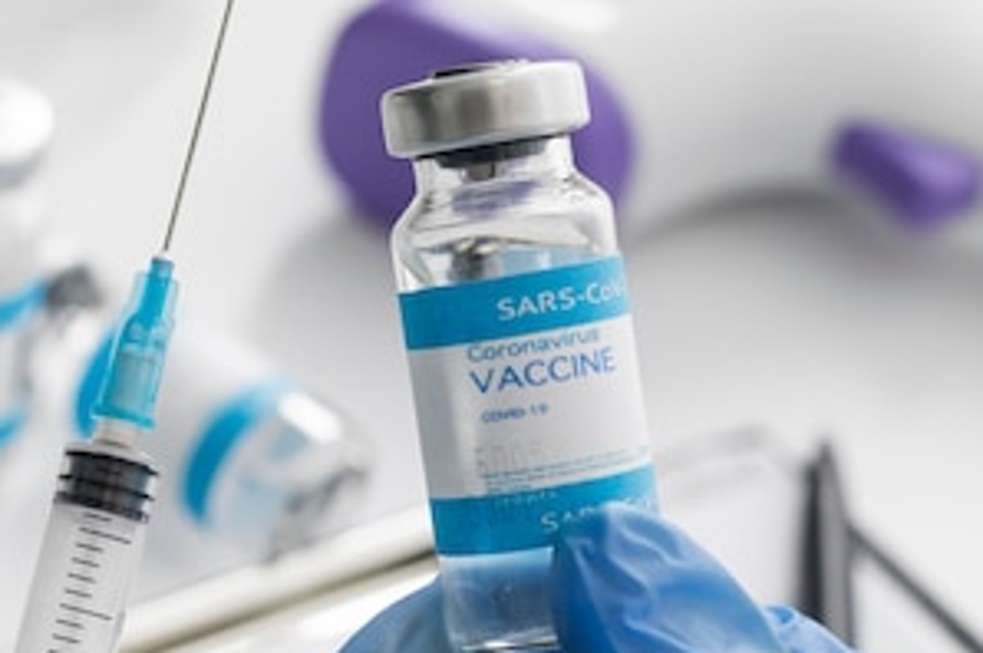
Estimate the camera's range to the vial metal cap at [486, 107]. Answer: 37.6 cm
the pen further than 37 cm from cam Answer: yes
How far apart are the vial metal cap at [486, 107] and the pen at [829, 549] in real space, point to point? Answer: 15.4 cm
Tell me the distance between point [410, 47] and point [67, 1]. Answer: 7.5 cm
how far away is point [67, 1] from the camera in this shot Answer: 60.6 cm
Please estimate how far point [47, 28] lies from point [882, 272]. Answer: 13.6 cm
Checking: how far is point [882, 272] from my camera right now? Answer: 59.3 cm
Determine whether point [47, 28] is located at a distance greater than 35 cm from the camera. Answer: yes
